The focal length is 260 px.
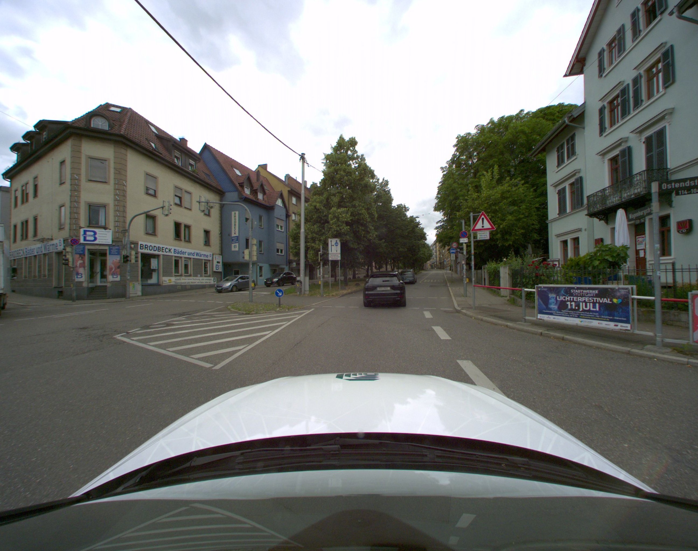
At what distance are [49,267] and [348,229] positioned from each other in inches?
899

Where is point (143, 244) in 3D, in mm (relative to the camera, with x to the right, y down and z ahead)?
(-16569, -2252, 20603)

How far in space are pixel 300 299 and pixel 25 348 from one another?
1118 cm

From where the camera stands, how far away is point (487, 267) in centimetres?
1818

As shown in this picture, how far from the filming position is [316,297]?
1687 centimetres

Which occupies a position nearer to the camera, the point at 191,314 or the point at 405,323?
the point at 405,323

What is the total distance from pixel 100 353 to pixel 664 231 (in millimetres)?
19198

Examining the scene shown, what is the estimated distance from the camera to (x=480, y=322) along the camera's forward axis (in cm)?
801

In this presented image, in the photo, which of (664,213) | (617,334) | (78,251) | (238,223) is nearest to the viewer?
(617,334)

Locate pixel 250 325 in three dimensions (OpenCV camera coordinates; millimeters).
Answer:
(-3228, 1579, 8139)

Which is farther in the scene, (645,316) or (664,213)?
(664,213)

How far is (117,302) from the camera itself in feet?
54.3

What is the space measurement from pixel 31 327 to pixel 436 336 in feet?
39.7

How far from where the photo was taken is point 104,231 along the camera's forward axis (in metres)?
18.4

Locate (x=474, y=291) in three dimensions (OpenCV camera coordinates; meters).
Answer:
(7.87, 1.12, 17.02)

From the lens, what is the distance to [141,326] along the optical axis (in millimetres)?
8223

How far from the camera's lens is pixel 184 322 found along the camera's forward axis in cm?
877

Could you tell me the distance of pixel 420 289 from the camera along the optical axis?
21111 mm

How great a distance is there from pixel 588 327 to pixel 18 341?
14087 mm

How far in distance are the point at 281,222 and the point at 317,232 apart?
1815 centimetres

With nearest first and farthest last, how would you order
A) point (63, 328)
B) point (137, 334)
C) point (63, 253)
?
point (137, 334) → point (63, 328) → point (63, 253)

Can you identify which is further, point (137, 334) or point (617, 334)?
point (137, 334)

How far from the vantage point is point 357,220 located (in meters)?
20.3
